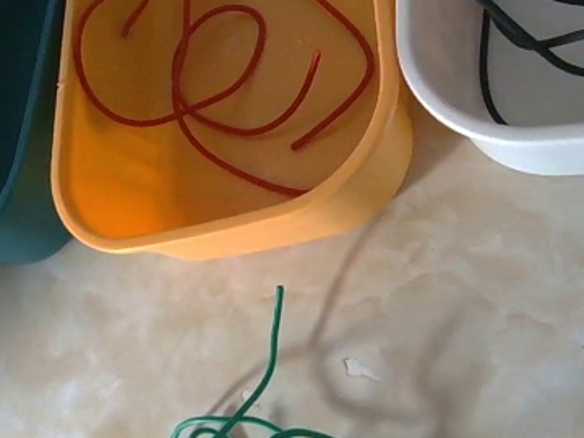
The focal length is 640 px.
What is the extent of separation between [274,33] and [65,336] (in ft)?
0.650

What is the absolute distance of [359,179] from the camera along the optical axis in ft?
0.749

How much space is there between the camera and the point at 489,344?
0.810ft

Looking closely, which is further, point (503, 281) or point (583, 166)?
point (503, 281)

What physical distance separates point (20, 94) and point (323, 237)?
251mm

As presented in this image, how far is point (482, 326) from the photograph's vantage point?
0.250m

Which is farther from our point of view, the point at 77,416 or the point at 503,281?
the point at 77,416

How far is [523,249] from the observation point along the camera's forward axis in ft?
0.827

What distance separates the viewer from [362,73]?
0.305 metres

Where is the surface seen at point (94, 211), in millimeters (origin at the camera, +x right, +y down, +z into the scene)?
(-90, -3, 289)

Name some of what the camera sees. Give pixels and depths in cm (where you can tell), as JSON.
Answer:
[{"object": "orange tub", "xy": [391, 148], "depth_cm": 24.0}, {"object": "table", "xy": [566, 294], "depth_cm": 24.0}, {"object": "green cable", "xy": [274, 432]}]

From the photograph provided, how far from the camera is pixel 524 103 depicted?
0.267m

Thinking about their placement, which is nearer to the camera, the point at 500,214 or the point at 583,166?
the point at 583,166

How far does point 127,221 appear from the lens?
303 mm

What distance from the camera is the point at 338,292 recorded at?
0.281 m

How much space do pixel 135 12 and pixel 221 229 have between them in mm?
182

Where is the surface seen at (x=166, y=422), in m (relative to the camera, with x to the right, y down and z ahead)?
(-0.060, 0.096, 0.300)

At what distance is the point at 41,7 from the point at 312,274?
29.2 centimetres
